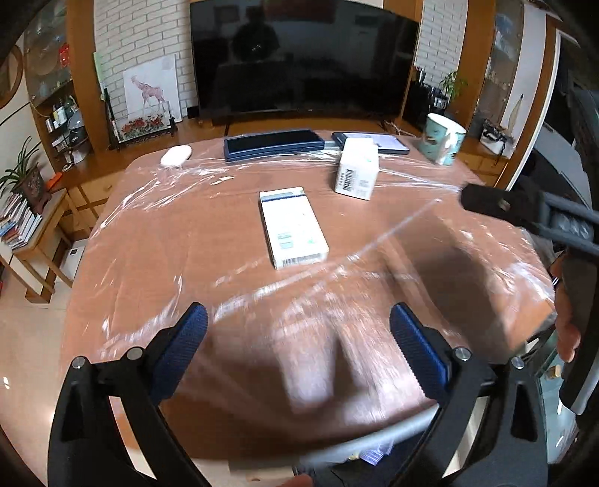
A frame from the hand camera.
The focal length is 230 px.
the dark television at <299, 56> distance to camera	87.6 centimeters
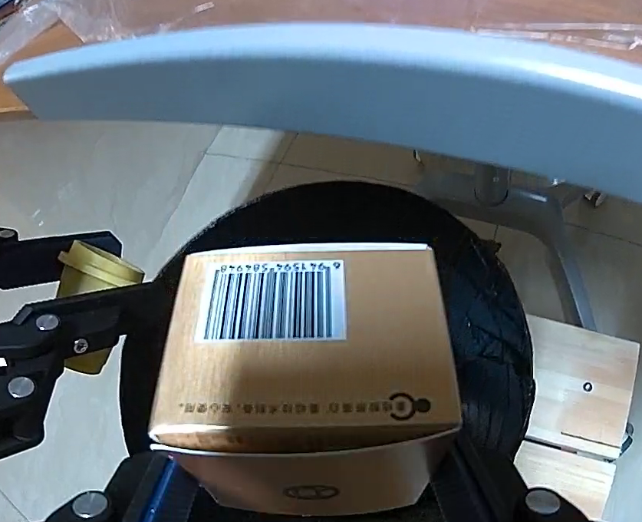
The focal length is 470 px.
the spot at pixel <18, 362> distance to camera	10.7 centimeters
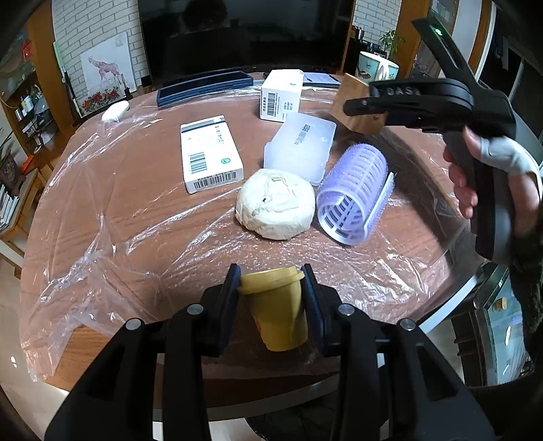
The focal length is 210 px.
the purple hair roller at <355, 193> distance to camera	12.4 centimeters
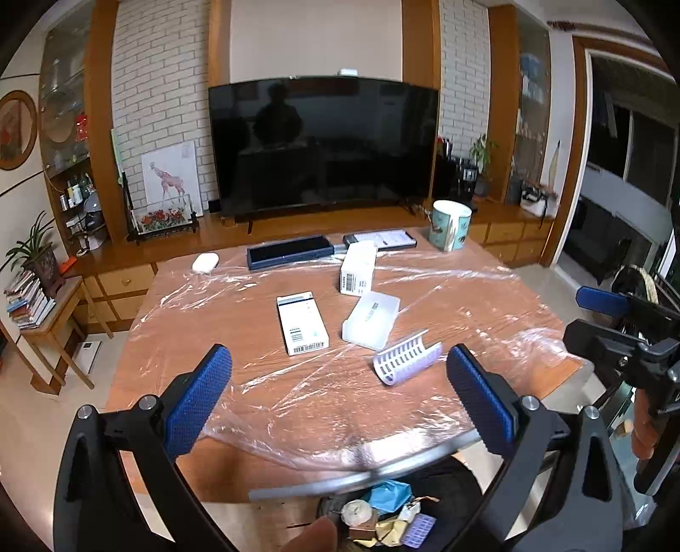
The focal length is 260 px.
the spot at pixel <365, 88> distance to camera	105.0 centimeters
